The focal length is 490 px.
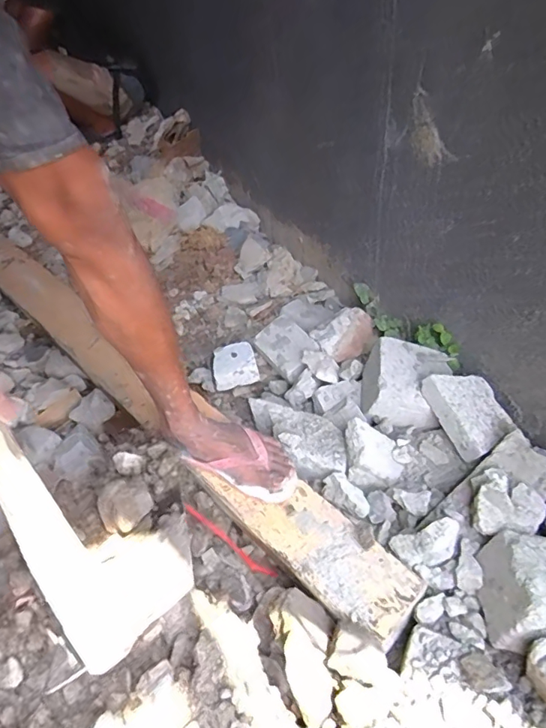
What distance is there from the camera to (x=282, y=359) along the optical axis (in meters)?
1.037

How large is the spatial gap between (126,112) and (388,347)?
1.505 meters

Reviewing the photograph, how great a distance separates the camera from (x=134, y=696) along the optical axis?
595mm

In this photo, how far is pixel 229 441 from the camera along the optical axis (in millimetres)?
799

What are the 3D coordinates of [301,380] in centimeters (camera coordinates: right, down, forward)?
(5.6, 3.2, 98.4)

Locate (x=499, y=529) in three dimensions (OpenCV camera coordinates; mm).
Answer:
(312, 227, 674)

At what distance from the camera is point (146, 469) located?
757 mm

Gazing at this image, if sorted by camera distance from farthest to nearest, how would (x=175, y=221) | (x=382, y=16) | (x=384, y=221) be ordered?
(x=175, y=221), (x=384, y=221), (x=382, y=16)

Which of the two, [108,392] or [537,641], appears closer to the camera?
[537,641]

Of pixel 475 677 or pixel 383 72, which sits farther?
pixel 383 72

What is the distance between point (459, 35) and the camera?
67.4 cm

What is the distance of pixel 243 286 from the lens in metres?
1.317

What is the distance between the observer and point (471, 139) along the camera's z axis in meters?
0.702

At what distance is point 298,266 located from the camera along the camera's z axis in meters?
1.337

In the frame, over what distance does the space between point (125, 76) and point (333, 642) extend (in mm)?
1933

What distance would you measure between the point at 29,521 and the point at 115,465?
0.300 metres

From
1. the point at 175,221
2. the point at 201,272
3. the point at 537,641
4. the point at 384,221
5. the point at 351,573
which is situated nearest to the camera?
the point at 537,641

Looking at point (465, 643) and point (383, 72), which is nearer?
point (465, 643)

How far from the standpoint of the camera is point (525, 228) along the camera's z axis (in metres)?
0.684

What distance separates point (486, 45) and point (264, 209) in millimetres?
889

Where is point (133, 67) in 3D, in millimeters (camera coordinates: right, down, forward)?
(-509, -1079, 1782)

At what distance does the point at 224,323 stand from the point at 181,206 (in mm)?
491

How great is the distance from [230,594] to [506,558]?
387 mm
